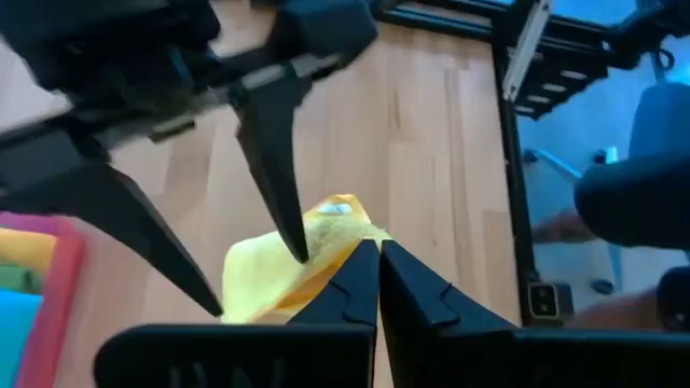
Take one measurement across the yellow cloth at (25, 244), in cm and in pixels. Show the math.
Physical size ≈ 3.2 cm
Endpoints: (20, 265), (29, 232)
Size in the image = √((29 − 20)² + (265 − 232)²) = 34 px
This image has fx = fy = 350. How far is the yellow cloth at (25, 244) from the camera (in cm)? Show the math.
Depth = focal length × physical size / size in the image = 350 × 3.2 / 34 = 32.9 cm
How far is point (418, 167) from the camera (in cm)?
50.2
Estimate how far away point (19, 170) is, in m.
0.112
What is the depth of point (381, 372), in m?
0.412
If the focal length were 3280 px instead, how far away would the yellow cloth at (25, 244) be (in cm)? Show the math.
Depth = focal length × physical size / size in the image = 3280 × 3.2 / 34 = 308.7 cm
